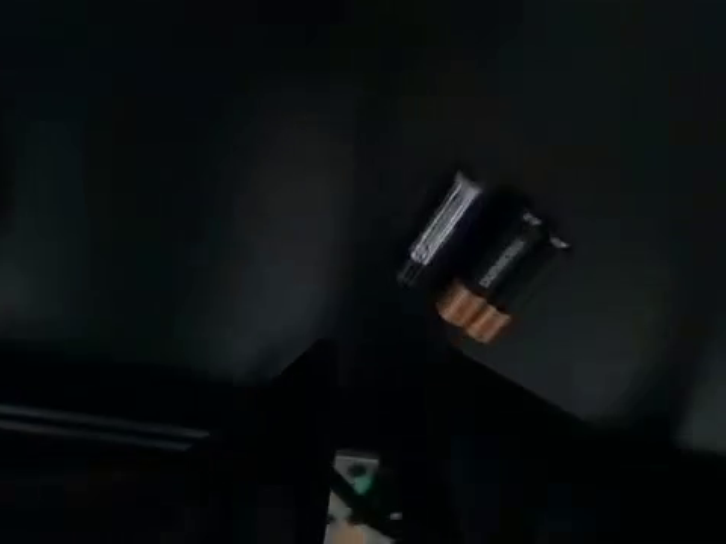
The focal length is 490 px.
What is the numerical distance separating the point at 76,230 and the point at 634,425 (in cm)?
27.0

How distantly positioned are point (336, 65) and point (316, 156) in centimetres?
2.7

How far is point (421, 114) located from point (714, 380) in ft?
0.647

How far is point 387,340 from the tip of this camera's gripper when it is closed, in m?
0.093

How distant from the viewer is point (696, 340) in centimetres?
21.7

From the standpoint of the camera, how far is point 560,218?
0.171 metres

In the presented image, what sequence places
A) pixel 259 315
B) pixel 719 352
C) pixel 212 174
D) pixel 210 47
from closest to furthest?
pixel 210 47, pixel 212 174, pixel 259 315, pixel 719 352

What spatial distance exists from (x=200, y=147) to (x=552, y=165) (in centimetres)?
10.9

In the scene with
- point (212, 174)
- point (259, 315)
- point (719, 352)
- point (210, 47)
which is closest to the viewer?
point (210, 47)

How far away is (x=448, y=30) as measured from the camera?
0.426 feet

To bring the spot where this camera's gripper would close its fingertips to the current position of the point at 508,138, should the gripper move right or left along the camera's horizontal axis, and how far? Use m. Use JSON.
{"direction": "right", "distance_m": 0.041}

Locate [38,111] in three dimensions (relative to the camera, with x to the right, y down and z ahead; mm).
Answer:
(-93, -46, 133)

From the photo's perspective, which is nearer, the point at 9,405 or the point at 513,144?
the point at 513,144

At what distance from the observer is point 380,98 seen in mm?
139

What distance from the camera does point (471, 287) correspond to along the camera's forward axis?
0.175 meters

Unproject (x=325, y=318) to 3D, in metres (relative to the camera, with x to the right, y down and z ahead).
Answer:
(-0.015, 0.018, 0.193)

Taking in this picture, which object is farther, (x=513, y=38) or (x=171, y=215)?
(x=171, y=215)

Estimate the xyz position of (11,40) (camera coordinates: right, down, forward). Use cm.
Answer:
(-9.2, -6.1, 12.1)

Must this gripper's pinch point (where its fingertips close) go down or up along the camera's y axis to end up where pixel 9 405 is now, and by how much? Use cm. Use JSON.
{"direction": "down", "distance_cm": 3.8}

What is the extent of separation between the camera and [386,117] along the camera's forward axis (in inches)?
5.63

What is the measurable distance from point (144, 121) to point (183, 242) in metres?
0.044

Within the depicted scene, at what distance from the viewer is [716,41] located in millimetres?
138

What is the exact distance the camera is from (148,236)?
0.536 feet

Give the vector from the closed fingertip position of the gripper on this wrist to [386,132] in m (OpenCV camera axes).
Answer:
(0.003, -0.061, 0.036)

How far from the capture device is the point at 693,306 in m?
0.203

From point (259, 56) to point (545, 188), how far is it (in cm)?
9.8

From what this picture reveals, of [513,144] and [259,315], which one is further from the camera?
[259,315]
